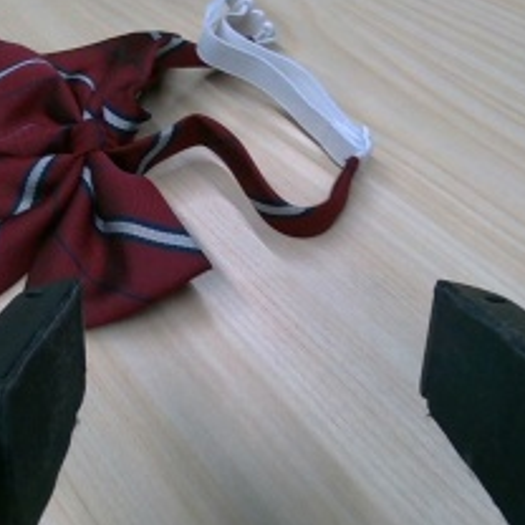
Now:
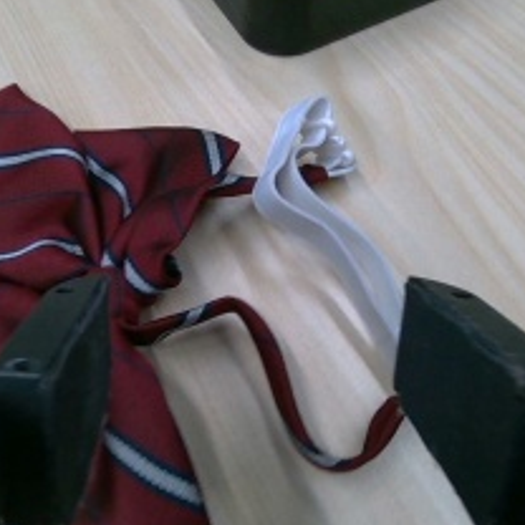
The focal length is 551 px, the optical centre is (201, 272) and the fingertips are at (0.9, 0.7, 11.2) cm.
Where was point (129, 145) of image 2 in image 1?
[89, 54]
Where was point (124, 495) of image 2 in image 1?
[136, 258]
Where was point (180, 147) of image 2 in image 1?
[132, 45]
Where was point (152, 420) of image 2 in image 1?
[147, 202]
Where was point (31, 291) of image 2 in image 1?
[26, 158]
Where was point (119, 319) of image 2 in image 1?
[103, 149]
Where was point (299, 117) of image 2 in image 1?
out of view
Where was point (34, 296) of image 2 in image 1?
[28, 162]
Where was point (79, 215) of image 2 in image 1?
[58, 97]
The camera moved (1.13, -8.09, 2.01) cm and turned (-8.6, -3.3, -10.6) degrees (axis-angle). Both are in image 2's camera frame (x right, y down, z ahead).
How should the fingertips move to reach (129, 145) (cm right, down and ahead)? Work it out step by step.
Match in image 1: (89, 54)
Lens distortion: small
Without the rotation = (89, 54) rotated by (8.6, 3.3, 10.6) degrees = (167, -61)
Parallax in y = -61 - 145 = -206 px
Pixels from centre = -61 - 272 = -333 px
Depth = (focal length × move down - pixels from centre × move ahead) / parallax = (551 × (-8.09) - (-333) × 2.01) / (-206) = (-4457.59 - (-669.33)) / (-206) = -3788.26 / (-206) = 18.4 cm
Right of the camera = (x - centre x) × depth / focal length = (129 - 201) × 18.4 / 551 = -2.4 cm
Down from the camera = (y - centre y) × depth / focal length = (145 - 272) × 18.4 / 551 = -4.2 cm
From the fingertips = (right, down, depth) - fingertips = (-2.4, -4.2, 18.4) - (0.9, 0.7, 11.2) = (-3.3, -4.9, 7.2) cm
Between the fingers? no
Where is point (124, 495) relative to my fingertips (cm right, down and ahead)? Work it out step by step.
Match in image 1: (136, 258)
Lens distortion: small
Without the rotation = (136, 258) rotated by (8.6, 3.3, 10.6) degrees = (178, 166)
Parallax in y = 166 - 495 = -329 px
Pixels from centre = 166 - 272 = -106 px
Depth = (focal length × move down - pixels from centre × move ahead) / parallax = (551 × (-8.09) - (-106) × 2.01) / (-329) = (-4457.59 - (-213.06)) / (-329) = -4244.53 / (-329) = 12.9 cm
Right of the camera = (x - centre x) × depth / focal length = (124 - 201) × 12.9 / 551 = -1.8 cm
Down from the camera = (y - centre y) × depth / focal length = (495 - 272) × 12.9 / 551 = 5.2 cm
From the fingertips = (right, down, depth) - fingertips = (-1.8, 5.2, 12.9) - (0.9, 0.7, 11.2) = (-2.7, 4.5, 1.7) cm
Between the fingers? no
